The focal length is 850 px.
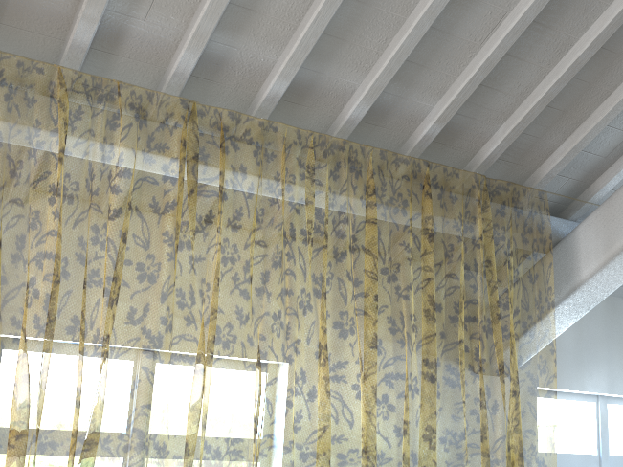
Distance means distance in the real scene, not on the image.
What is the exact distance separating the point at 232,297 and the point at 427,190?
6213 millimetres

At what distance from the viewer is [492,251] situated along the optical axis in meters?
14.5

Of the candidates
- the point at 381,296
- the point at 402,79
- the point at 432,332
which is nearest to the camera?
the point at 402,79

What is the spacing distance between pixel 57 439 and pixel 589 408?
531 cm

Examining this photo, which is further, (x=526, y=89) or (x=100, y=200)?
(x=100, y=200)

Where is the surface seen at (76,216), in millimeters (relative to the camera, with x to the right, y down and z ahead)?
(-2426, -175, 8884)

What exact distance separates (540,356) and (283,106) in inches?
266

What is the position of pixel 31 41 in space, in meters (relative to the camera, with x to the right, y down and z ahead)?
(-1.11, -0.76, 3.41)

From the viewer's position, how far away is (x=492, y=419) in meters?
9.14

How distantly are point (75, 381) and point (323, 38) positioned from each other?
6.23m

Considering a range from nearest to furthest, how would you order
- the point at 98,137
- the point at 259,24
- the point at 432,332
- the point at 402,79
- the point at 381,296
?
the point at 259,24 → the point at 402,79 → the point at 98,137 → the point at 381,296 → the point at 432,332

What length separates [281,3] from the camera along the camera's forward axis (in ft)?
11.3

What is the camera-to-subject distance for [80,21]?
3296 mm

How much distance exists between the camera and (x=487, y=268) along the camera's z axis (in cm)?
1428

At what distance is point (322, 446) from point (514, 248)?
484cm

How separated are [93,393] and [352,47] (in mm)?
5989

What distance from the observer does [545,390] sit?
974 cm

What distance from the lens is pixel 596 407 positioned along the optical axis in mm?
5860

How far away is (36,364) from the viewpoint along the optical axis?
28.5 feet

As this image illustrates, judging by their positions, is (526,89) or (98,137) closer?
(526,89)

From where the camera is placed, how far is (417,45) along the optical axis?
12.3 feet

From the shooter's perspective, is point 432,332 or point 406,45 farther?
point 432,332

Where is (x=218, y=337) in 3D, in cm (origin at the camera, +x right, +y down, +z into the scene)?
(-98, 110, 905)
